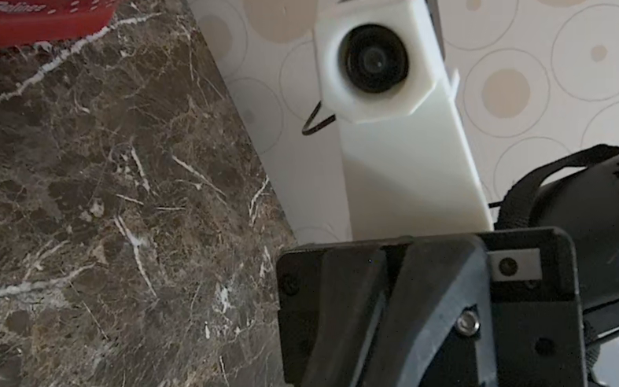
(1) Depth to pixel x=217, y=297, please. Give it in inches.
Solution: 20.7 in
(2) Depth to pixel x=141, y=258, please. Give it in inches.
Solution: 17.7 in
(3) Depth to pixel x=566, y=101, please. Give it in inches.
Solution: 25.4 in
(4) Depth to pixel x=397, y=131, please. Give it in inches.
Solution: 6.6 in
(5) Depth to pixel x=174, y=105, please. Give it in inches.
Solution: 22.4 in
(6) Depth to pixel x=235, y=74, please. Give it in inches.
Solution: 29.7 in
